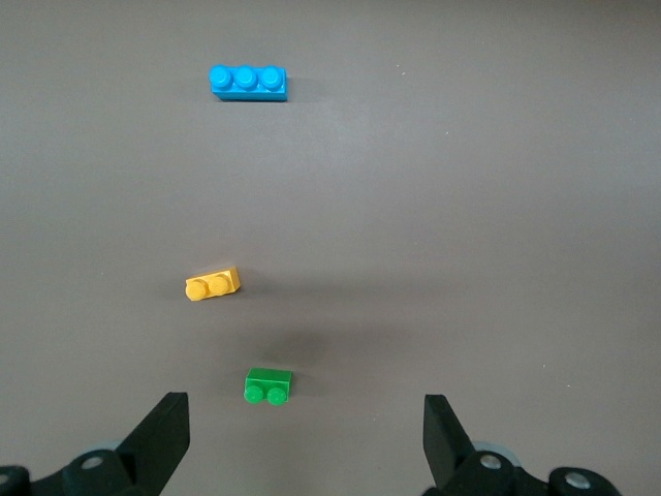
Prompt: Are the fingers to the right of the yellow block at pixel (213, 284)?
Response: yep

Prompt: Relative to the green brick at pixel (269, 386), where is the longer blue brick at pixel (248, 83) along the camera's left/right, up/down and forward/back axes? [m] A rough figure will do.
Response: 0.02 m left, then 0.40 m up, then 0.06 m back

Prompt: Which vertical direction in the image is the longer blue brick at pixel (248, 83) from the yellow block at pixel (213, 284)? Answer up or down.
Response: up

